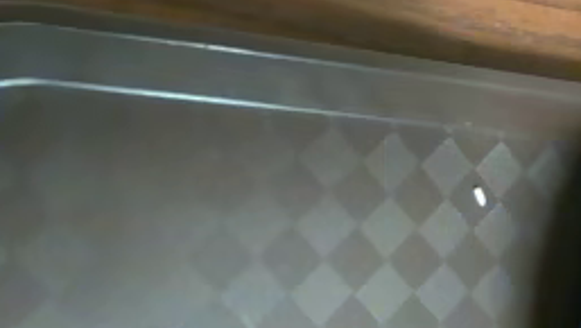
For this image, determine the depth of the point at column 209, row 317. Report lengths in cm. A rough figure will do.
about 19 centimetres

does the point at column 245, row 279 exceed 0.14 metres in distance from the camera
yes

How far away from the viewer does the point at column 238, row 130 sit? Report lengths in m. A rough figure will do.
about 0.19 metres

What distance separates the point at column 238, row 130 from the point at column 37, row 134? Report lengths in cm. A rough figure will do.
about 4 centimetres

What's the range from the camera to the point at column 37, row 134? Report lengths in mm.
about 179 millimetres

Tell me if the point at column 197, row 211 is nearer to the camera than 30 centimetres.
yes

